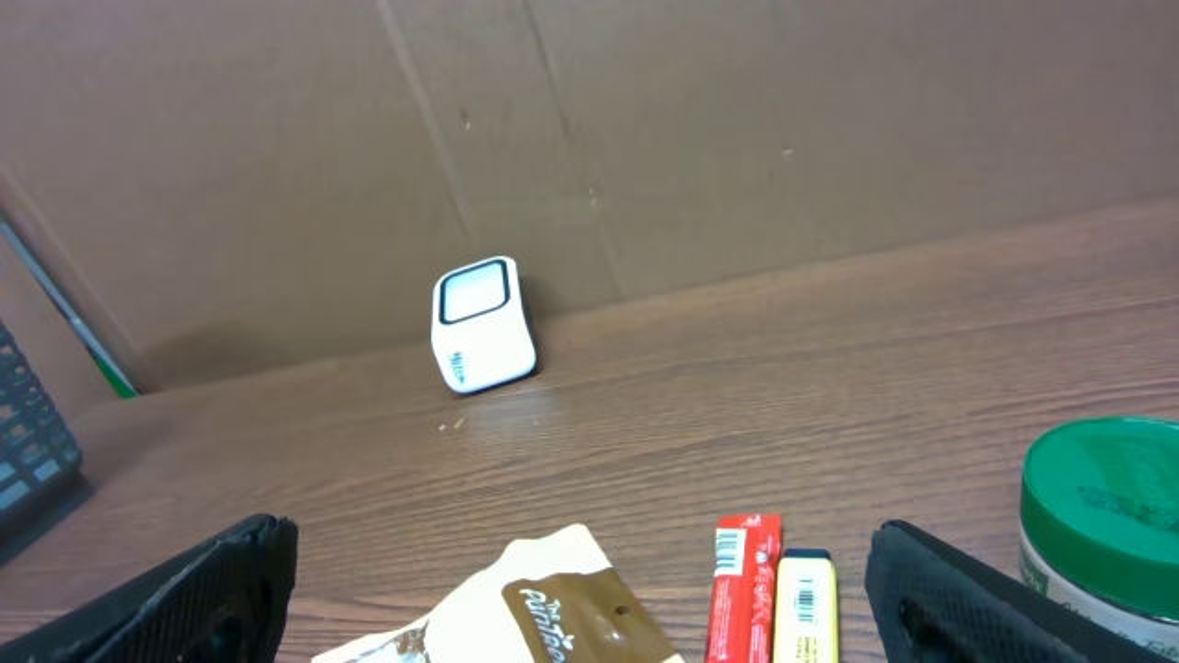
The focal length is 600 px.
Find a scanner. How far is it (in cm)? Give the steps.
Location: (483, 326)
Edge pixels: (431, 338), (526, 314)
Size in the image = sqrt((526 - 431)^2 + (338 - 314)^2) = 98 px
Physical size: about 9.0 cm
Depth = focal length * physical size / size in the image = 600 * 9.0 / 98 = 55.1 cm
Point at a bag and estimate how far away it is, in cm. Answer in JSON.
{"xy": [535, 608], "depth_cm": 28.6}
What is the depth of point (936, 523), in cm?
28.7
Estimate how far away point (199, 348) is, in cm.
85.9
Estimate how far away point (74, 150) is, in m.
0.742
